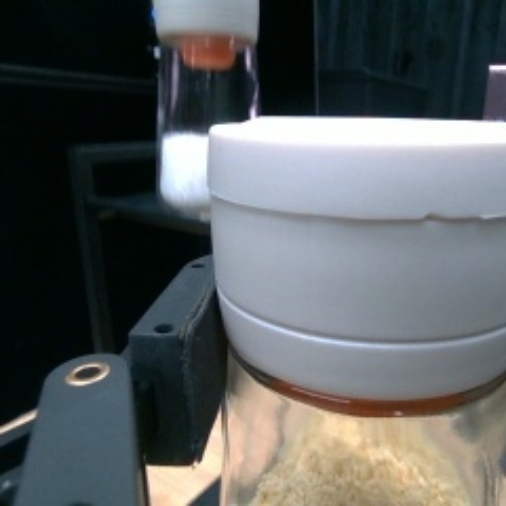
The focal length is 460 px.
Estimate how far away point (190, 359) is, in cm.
7.0
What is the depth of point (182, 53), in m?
0.23
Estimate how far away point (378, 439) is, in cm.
6.9
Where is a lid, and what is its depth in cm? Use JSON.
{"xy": [211, 24], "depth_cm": 22.3}
